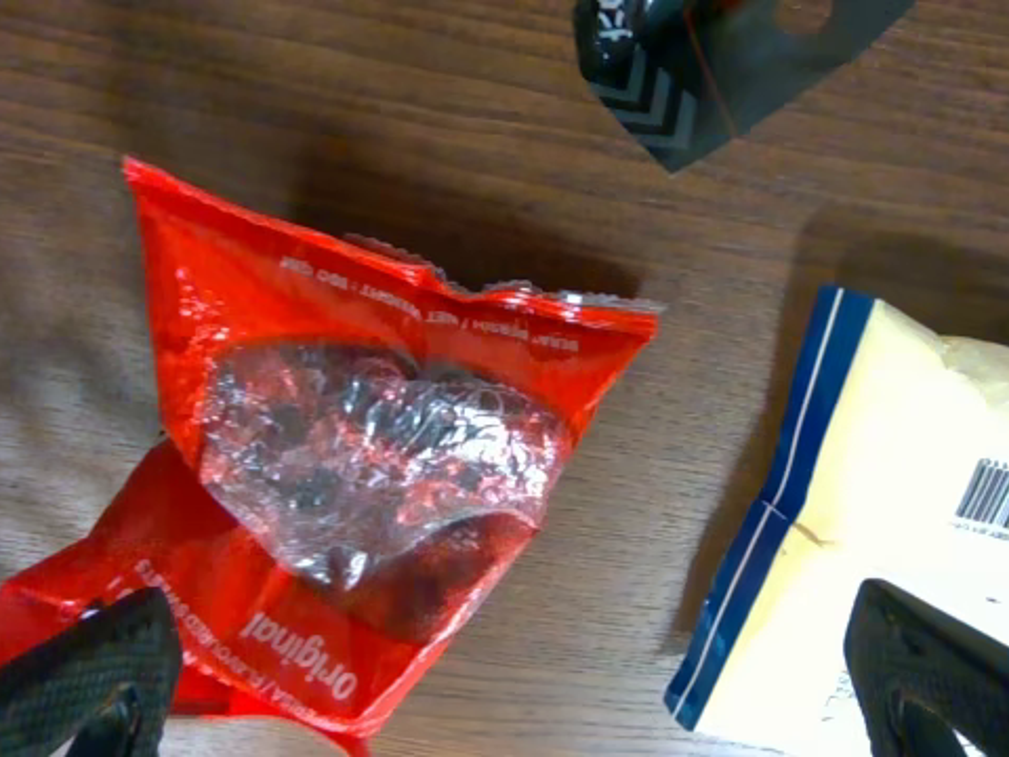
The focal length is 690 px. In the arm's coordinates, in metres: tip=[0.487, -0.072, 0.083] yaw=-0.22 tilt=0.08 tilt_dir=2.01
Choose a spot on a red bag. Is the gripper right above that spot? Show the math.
Red bag: pixel (381, 396)
Going straight down, the gripper lands at: (525, 433)
Offset right in the picture: about -0.029 m
Offset up in the picture: about 0.011 m
Picture right, in the arm's axes = (cos(yaw), sin(yaw)) = (cos(-0.22), sin(-0.22)) = (0.976, -0.218)
Picture up, in the arm's axes = (-sin(yaw), cos(yaw)) = (0.218, 0.976)
Move = offset right * picture right + offset up * picture up = -0.029 * (0.976, -0.218) + 0.011 * (0.218, 0.976) = (-0.026, 0.017) m
New position = tip + move = (0.487, -0.072) + (-0.026, 0.017) = (0.461, -0.055) m
Distance to move = sqrt((-0.026)^2 + 0.017^2) = 0.031 m
Lined up (within 0.02 m)? 0.031 >= 0.02, so no
